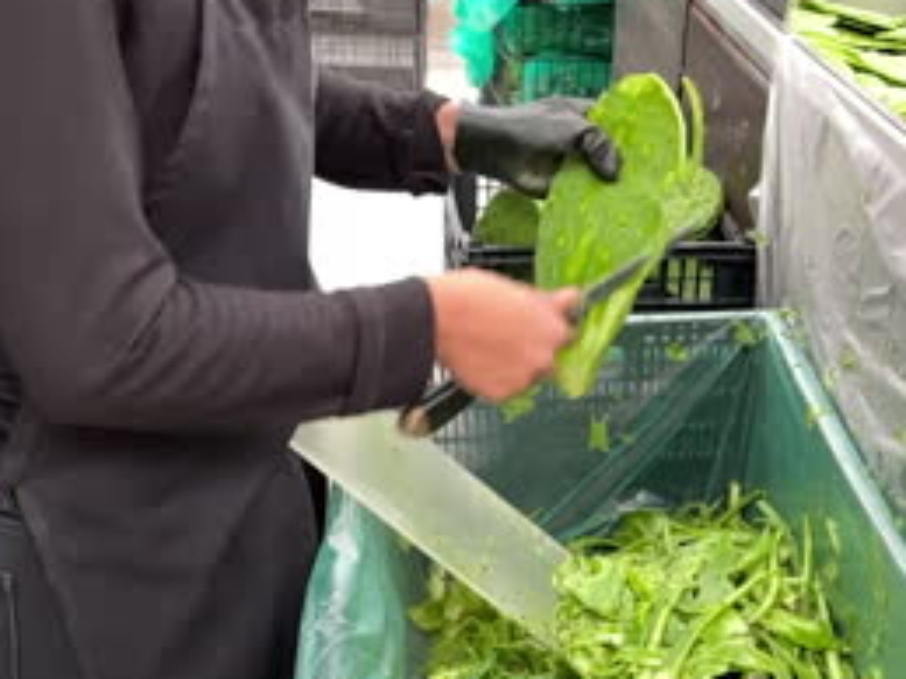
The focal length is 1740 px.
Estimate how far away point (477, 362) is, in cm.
129.0
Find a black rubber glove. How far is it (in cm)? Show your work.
Location: (533, 145)
Endpoints: (456, 145), (613, 145)
Size in the image = 613 - 456 = 157 px
Real size ≈ 14.9 cm
Distance = focal length × real size / size in the image = 1740 × 14.9 / 157 = 165.1 cm
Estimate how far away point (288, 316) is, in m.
1.213
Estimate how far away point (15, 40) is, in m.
1.099
